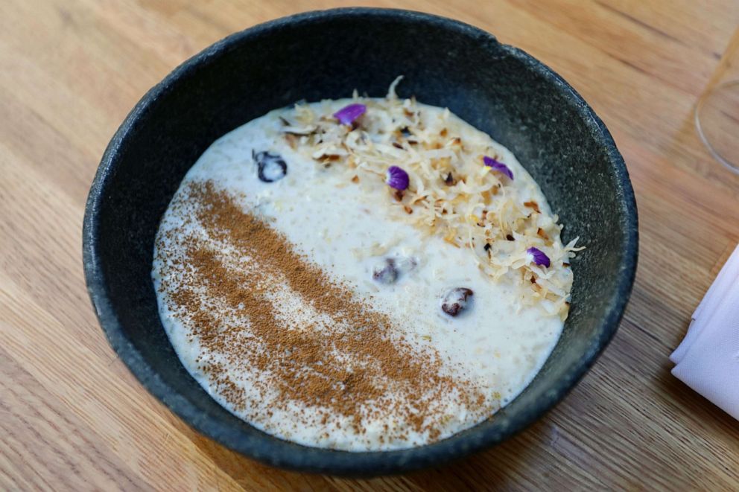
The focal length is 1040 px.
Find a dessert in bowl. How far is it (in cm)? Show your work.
Pixel: (360, 240)
Edge pixels: (88, 247), (635, 232)
Size in pixels = √((635 - 88)² + (247 - 232)²) = 547 px
Physical size ≈ 16.6 cm
Distance = focal length × physical size / size in pixels = 1040 × 16.6 / 547 = 31.6 cm
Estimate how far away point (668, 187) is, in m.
0.353
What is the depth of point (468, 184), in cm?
33.0
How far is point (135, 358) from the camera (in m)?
0.271
